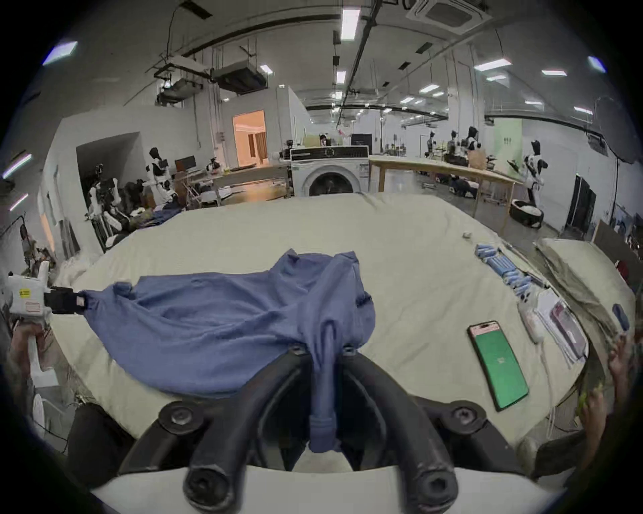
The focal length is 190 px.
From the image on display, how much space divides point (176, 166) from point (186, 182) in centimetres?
101.9

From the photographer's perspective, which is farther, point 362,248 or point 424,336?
point 362,248

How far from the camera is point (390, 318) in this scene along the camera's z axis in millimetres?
305

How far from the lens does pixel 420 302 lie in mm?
327

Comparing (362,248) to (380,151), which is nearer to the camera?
(362,248)

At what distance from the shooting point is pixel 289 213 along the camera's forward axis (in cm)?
80.4

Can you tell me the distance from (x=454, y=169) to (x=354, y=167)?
85.4 cm

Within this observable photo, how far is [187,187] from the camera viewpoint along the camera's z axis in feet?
12.060

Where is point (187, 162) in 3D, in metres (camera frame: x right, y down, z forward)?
(-3.866, -2.742, 4.157)

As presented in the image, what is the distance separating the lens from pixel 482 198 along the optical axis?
307.3cm

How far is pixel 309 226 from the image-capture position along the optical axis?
2.159 feet

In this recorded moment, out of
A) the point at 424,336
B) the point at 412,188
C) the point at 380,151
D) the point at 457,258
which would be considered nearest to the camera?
the point at 424,336

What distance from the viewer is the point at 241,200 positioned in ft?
5.961

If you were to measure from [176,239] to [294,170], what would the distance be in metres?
0.995

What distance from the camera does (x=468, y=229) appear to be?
591 mm

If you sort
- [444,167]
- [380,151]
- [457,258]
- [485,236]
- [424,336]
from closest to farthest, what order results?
[424,336] → [457,258] → [485,236] → [444,167] → [380,151]

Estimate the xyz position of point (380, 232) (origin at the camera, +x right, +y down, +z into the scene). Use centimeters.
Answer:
(18.7, -7.9, 58.5)

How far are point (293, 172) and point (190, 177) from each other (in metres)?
4.015

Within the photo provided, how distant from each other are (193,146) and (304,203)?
20.514 ft

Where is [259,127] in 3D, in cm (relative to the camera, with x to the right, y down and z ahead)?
(-206.7, -434.6, 520.6)

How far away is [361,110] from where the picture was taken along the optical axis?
6335 mm

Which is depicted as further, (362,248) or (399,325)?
(362,248)

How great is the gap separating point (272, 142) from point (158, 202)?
4056 mm
